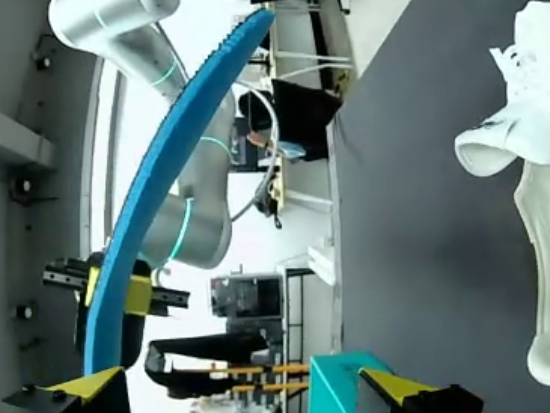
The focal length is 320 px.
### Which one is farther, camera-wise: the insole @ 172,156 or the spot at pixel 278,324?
The spot at pixel 278,324.

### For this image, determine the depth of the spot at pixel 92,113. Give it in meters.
2.78 m.

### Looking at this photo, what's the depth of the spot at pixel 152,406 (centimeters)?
288 cm.

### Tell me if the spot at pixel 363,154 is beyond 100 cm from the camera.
No.

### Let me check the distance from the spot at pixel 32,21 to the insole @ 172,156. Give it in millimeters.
3855 mm.

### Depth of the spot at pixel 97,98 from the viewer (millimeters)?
2794 mm.

